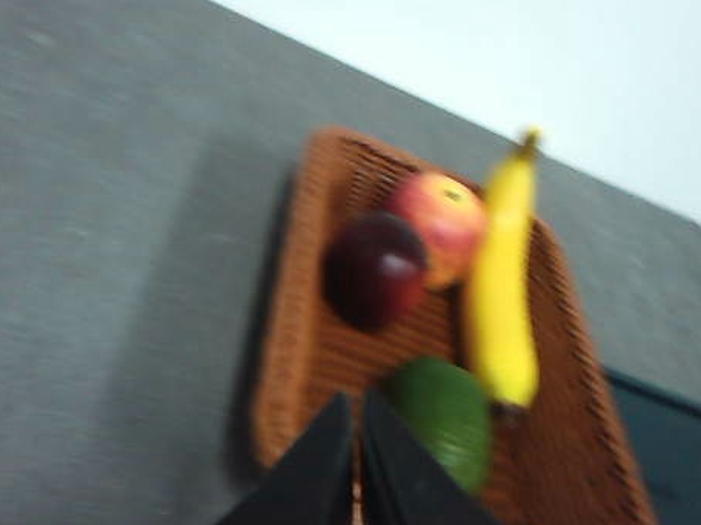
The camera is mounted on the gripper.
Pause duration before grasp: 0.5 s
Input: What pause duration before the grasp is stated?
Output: 0.5 s
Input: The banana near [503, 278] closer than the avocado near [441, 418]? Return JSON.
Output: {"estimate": false}
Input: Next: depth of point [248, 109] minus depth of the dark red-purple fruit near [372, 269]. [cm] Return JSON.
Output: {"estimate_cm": 19.3}
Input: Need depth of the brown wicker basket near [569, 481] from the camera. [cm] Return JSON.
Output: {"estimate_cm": 36.7}
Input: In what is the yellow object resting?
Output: In the brown basket
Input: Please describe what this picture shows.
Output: The picture shows a brown basket on a grey surface holding a banana, a red and yellow fruit, a dark red-purple fruit and a green item, with dark gripper fingers at the lower edge.
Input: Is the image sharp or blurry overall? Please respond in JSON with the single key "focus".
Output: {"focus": "blurry"}
